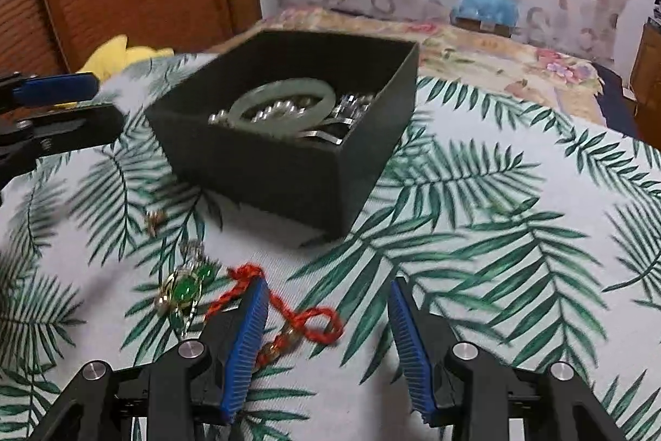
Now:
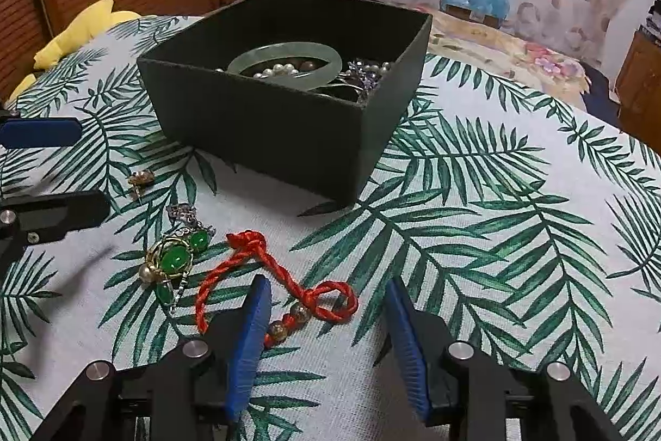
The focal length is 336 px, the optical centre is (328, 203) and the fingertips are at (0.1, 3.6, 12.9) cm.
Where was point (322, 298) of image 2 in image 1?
[313, 323]
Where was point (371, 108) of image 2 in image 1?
[354, 147]
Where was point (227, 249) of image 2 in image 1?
[230, 280]
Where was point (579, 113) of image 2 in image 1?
[579, 122]
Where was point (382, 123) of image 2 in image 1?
[369, 158]
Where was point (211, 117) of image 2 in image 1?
[214, 162]
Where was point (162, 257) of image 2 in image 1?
[174, 289]
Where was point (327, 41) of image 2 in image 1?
[322, 76]
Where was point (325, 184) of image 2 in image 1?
[318, 218]
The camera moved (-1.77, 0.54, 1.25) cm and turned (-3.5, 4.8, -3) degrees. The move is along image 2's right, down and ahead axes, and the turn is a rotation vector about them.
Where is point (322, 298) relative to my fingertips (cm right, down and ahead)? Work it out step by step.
In image 1: (313, 323)
Lens distortion: small
Corrected for the turn = (313, 323) rotated by (3.5, -4.8, 3) degrees = (280, 300)
Parallax in x = 280 - 322 = -42 px
Pixels from centre = 280 - 328 = -48 px
Depth = (focal length × move right - pixels from centre × move ahead) / parallax = (336 × (-1.77) - (-48) × 1.25) / (-42) = (-594.72 - (-60)) / (-42) = -534.72 / (-42) = 12.7 cm
Right of the camera = (x - centre x) × depth / focal length = (322 - 328) × 12.7 / 336 = -0.2 cm
Down from the camera = (y - centre y) × depth / focal length = (298 - 203) × 12.7 / 336 = 3.6 cm
Offset = (right, down, depth) - fingertips = (-0.2, 3.6, 12.7) - (0.1, 3.6, 12.9) = (-0.3, 0.0, -0.2) cm
Between the fingers? yes
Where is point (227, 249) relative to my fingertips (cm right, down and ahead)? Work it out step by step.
In image 1: (230, 280)
Lens distortion: small
Corrected for the turn = (230, 280) rotated by (3.5, -4.8, 3) degrees = (197, 255)
Parallax in x = 197 - 227 = -30 px
Pixels from centre = 197 - 328 = -131 px
Depth = (focal length × move right - pixels from centre × move ahead) / parallax = (336 × (-1.77) - (-131) × 1.25) / (-30) = (-594.72 - (-163.75)) / (-30) = -430.97 / (-30) = 14.4 cm
Right of the camera ≈ -4.5 cm
Down from the camera ≈ 2.0 cm
Offset = (right, down, depth) - fingertips = (-4.5, 2.0, 14.4) - (0.1, 3.6, 12.9) = (-4.6, -1.6, 1.5) cm
Between the fingers? no
